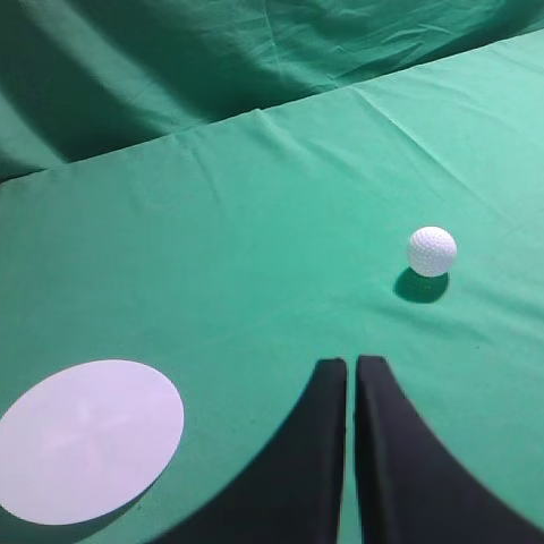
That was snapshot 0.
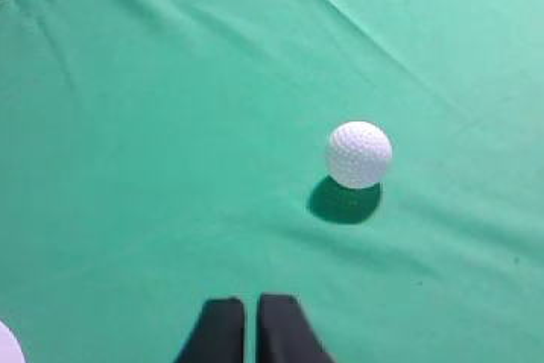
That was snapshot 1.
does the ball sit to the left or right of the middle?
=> right
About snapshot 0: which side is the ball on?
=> right
